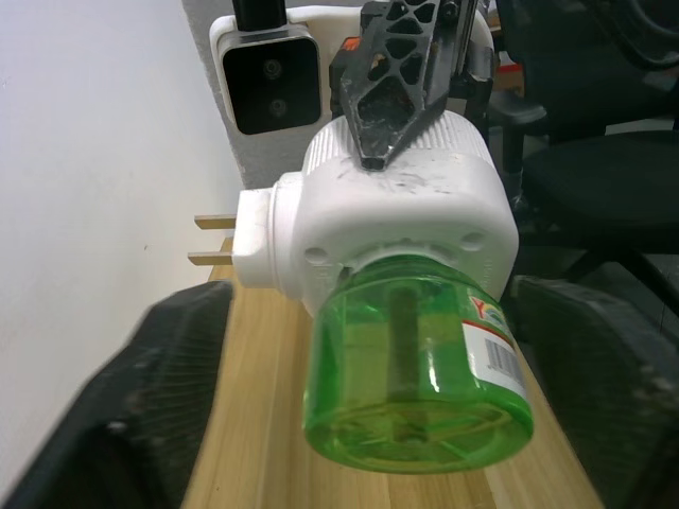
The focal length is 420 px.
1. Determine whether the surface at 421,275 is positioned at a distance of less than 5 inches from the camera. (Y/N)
Y
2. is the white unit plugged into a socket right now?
No, it isn't plugged into anything.
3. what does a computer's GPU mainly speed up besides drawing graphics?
Parallel number crunching
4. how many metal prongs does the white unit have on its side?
There are two prongs.
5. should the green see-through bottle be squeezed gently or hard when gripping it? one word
Gently
